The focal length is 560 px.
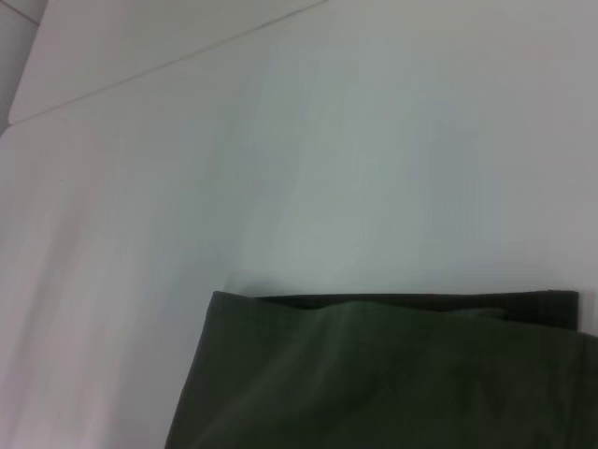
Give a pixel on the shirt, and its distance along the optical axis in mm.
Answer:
[393, 374], 308 mm

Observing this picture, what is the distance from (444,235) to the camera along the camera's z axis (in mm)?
330

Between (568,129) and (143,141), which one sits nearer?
(568,129)

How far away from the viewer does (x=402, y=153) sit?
372 millimetres

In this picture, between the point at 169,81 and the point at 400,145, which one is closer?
the point at 400,145

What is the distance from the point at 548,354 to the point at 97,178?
1.712 feet

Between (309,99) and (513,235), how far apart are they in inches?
8.31

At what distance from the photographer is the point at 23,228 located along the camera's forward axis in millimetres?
722

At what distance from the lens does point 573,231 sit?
284mm

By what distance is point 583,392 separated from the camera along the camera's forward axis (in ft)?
0.82

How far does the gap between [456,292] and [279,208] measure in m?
0.16

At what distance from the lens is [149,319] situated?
0.48 m

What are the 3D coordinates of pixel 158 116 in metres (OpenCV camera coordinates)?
(-0.154, -0.116, 0.600)

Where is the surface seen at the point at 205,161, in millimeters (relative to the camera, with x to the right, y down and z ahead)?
(-91, -59, 515)

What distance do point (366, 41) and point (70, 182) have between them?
1.377 feet

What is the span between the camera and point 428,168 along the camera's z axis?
0.35 meters

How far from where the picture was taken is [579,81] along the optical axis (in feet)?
1.02
